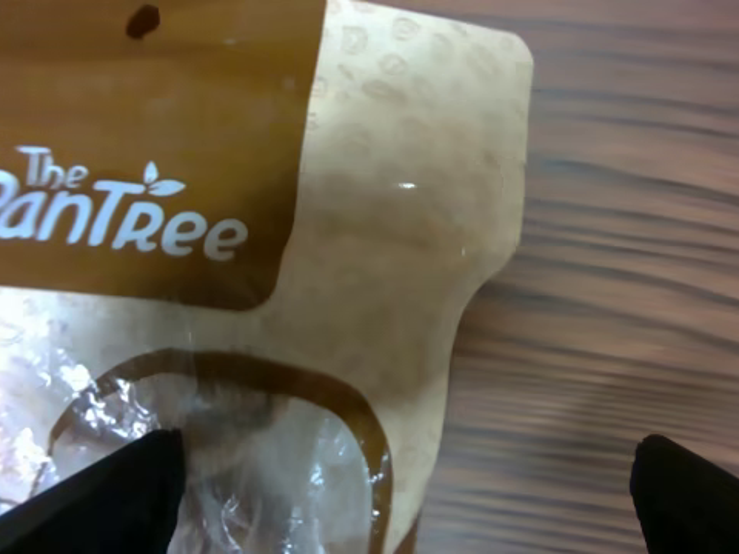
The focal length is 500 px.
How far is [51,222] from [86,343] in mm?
27

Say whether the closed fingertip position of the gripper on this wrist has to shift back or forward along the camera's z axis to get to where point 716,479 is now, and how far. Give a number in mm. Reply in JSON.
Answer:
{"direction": "back", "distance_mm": 26}

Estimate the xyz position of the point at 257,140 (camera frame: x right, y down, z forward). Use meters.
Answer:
(-0.023, -0.028, 0.106)

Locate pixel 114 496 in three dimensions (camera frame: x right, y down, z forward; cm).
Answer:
(-3.8, 3.3, 7.7)

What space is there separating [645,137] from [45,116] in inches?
5.16

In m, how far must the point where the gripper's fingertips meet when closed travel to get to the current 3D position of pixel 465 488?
0.035

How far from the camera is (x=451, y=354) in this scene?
116 millimetres

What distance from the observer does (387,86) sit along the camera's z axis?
10.6 centimetres

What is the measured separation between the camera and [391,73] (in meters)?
0.106

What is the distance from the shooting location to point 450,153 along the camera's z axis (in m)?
0.106

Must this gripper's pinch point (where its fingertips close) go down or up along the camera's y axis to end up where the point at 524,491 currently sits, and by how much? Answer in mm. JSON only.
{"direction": "down", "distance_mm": 18}

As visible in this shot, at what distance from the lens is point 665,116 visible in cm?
10.4

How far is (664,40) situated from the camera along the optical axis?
0.101 meters

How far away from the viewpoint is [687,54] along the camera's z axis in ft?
0.332

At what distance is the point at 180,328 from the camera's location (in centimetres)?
10.4

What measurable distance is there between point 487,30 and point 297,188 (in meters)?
0.053

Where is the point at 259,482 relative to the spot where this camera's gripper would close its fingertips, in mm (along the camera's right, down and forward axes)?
(-30, 6, 6)

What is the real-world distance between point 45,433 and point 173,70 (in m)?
0.080

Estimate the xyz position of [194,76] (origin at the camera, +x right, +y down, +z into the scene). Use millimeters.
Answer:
(-37, -43, 109)

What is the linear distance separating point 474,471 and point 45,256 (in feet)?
0.349

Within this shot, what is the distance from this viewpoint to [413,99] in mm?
106
